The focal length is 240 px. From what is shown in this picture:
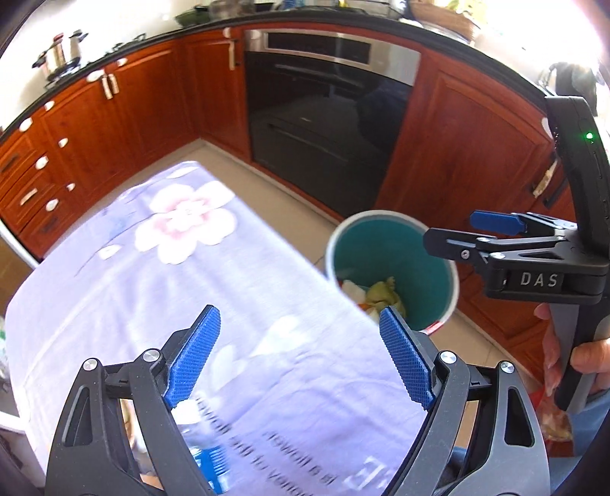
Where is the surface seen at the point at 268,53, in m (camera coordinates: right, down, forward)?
(-0.094, -0.618, 0.550)

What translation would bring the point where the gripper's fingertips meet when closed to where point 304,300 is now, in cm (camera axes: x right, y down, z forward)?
(0.8, 2.2, 12.0)

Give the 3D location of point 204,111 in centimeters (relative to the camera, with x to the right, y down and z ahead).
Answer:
(-49.0, -71.7, 101.5)

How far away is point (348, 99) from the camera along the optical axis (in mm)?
508

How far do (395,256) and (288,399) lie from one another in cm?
37.3

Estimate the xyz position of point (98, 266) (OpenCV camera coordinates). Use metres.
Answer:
(-0.298, 0.027, 0.256)

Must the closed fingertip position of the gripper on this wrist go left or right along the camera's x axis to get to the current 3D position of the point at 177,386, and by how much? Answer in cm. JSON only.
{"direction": "left", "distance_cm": 4.2}

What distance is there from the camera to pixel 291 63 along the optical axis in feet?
1.747

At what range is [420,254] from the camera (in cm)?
41.3

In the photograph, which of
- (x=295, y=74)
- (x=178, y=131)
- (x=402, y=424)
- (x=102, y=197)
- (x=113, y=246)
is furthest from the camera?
(x=178, y=131)

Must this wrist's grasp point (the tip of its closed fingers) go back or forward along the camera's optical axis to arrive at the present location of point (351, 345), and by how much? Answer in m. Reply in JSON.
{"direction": "forward", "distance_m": 0.091}

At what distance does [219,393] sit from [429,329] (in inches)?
11.02

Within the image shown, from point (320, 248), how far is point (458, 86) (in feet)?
2.320

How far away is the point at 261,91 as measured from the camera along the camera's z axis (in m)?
0.687

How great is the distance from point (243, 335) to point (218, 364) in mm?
40

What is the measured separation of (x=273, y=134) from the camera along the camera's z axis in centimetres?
80.8

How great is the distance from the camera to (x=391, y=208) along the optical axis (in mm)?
644

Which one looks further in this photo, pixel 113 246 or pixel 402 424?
pixel 113 246

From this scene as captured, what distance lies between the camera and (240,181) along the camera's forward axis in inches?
42.92

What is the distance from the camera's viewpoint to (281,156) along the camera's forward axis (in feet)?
2.853

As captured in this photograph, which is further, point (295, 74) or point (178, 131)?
point (178, 131)

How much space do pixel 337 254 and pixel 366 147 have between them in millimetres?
343

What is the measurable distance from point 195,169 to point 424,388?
1.447 ft

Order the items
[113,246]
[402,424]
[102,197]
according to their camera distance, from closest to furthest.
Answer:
[402,424], [113,246], [102,197]

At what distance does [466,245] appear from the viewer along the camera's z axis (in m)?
0.110

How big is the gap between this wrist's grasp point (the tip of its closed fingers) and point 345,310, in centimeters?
13.0
